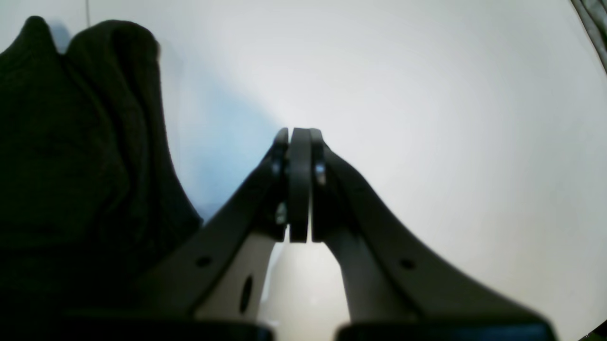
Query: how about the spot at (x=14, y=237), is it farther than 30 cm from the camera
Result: No.
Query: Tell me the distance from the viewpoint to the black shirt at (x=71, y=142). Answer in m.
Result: About 0.192 m from the camera.
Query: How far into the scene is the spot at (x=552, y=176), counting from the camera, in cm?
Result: It's about 22.9 cm away.
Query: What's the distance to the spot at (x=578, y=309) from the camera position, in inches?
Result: It's 8.7 in away.
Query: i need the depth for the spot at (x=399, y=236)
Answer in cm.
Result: Around 6.5 cm.
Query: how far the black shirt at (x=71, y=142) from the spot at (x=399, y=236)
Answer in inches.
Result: About 9.4 in apart.
